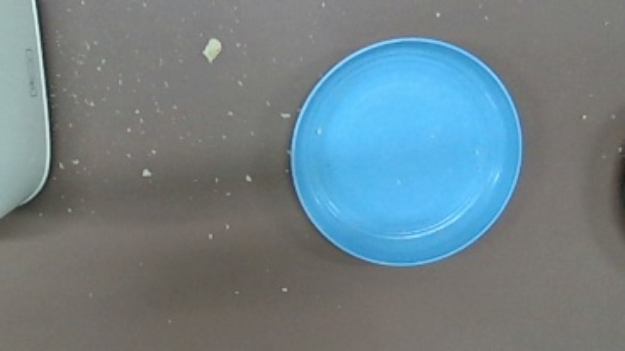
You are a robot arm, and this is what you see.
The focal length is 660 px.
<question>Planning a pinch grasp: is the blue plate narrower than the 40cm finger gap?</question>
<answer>yep</answer>
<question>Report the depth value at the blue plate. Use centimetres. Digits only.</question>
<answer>58.0</answer>
